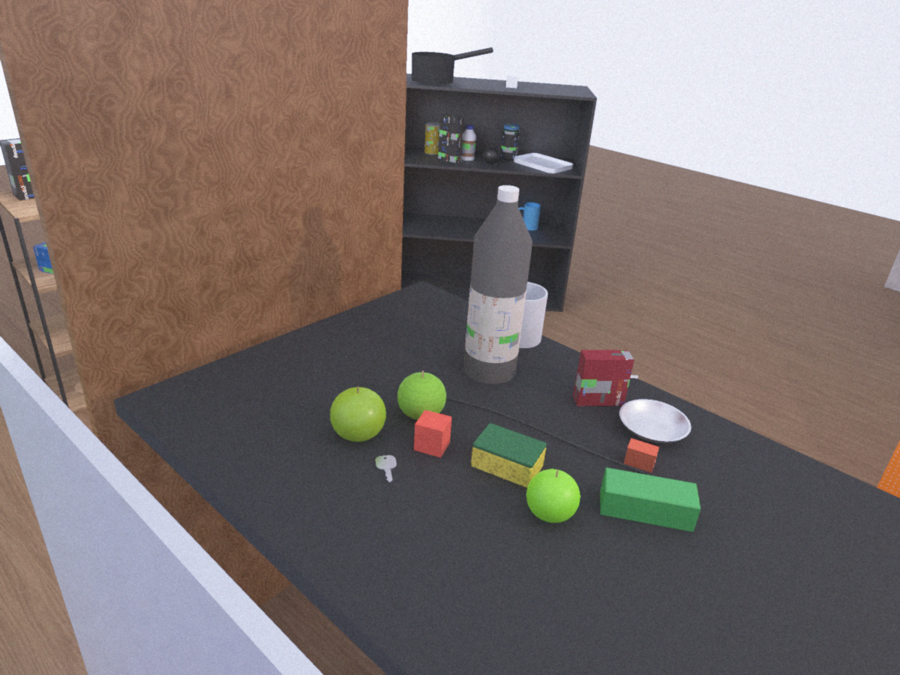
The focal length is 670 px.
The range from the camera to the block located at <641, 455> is 91.8 cm.
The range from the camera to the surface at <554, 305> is 299.3 cm.
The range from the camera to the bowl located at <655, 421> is 102.3 cm.
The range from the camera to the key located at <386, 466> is 89.6 cm.
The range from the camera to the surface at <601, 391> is 104.2 cm.
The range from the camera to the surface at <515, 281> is 100.9 cm.
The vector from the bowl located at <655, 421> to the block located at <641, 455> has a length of 12.1 cm.
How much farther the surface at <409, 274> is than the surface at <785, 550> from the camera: 237.4 cm.
